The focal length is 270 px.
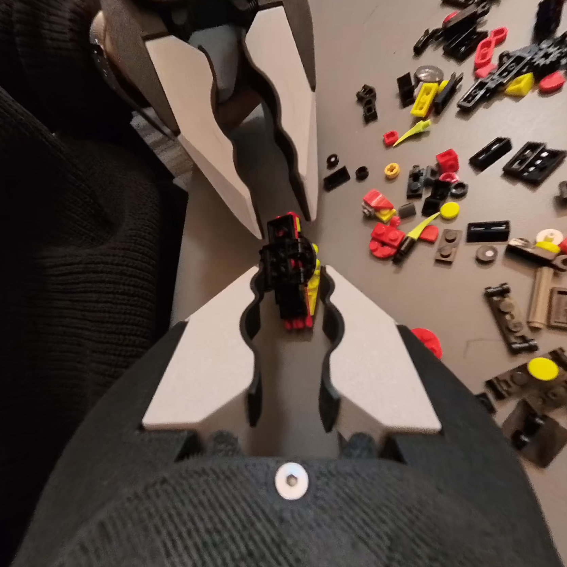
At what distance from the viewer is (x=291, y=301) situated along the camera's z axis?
0.145 metres

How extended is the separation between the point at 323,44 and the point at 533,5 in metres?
0.138

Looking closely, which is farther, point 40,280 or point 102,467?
point 40,280

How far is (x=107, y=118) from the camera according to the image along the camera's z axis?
0.308 m

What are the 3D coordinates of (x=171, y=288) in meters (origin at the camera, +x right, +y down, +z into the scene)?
(-0.096, 0.005, 0.243)

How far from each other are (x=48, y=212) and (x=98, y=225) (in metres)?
0.030

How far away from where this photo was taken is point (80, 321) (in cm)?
18.4

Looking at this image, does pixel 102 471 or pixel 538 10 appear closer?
pixel 102 471

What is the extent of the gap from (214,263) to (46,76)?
0.781 feet

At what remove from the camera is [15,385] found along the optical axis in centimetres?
16.1

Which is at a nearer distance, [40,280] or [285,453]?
[285,453]

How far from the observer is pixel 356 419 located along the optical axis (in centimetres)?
6.6

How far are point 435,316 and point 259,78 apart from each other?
0.147m

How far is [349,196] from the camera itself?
6.72 inches

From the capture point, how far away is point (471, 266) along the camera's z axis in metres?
0.124

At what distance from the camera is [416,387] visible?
69 millimetres

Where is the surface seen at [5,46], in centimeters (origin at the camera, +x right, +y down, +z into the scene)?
(-24.7, -21.1, 26.3)

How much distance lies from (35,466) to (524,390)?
0.254 m

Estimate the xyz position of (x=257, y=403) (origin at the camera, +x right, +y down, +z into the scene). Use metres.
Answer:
(-0.007, 0.033, 0.075)

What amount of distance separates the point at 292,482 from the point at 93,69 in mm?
345

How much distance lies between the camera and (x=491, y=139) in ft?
0.450
